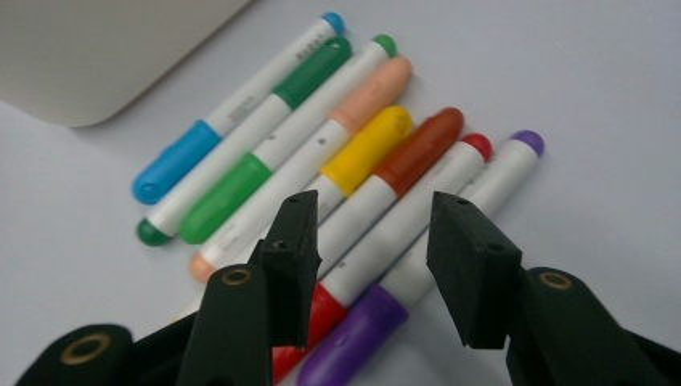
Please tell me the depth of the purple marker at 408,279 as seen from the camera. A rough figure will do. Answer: About 0.13 meters.
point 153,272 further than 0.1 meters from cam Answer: Yes.
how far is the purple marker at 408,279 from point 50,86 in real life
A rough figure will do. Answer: About 0.18 meters.
